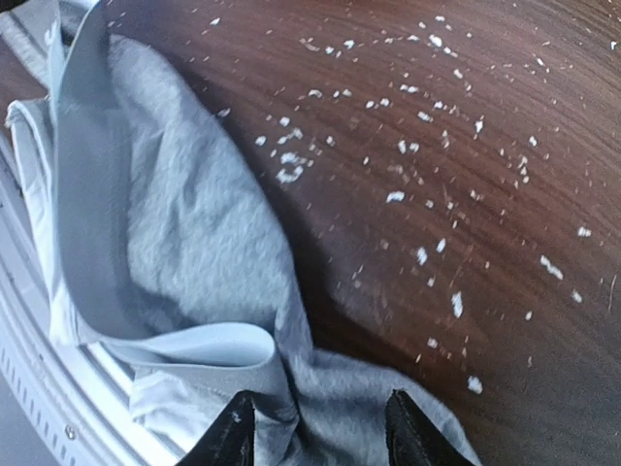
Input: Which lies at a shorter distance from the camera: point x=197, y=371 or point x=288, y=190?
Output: point x=197, y=371
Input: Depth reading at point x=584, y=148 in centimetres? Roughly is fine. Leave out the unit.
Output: 10
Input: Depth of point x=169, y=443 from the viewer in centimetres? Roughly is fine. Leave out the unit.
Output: 13
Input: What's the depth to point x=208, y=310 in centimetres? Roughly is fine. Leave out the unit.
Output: 12
